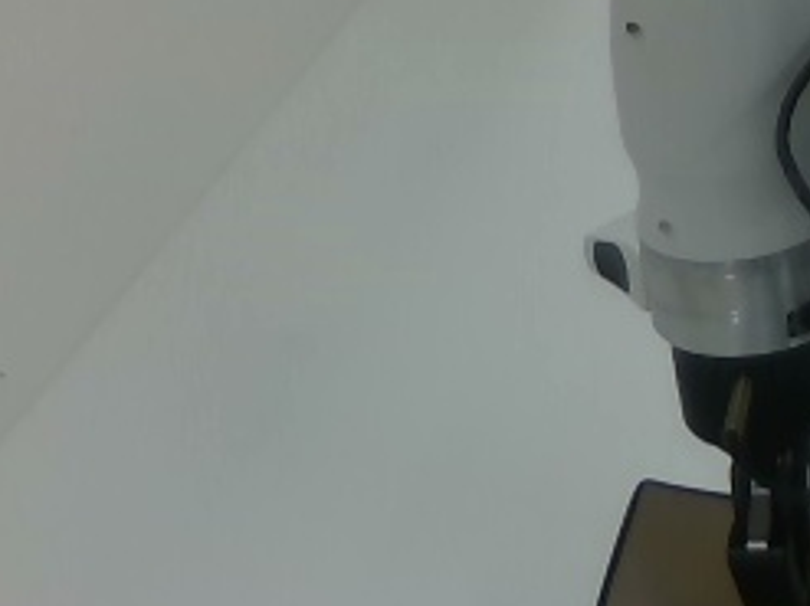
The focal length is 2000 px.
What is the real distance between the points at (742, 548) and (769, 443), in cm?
4.7
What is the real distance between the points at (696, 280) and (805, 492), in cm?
13.1
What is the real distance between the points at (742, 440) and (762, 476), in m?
0.02
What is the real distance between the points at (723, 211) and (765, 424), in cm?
10.8
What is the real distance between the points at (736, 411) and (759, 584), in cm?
8.2
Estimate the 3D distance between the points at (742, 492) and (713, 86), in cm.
19.8
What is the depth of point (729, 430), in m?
0.87
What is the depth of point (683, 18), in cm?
76.6
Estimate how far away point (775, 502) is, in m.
0.88
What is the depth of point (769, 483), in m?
0.88
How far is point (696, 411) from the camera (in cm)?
88.2
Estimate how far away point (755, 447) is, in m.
0.87
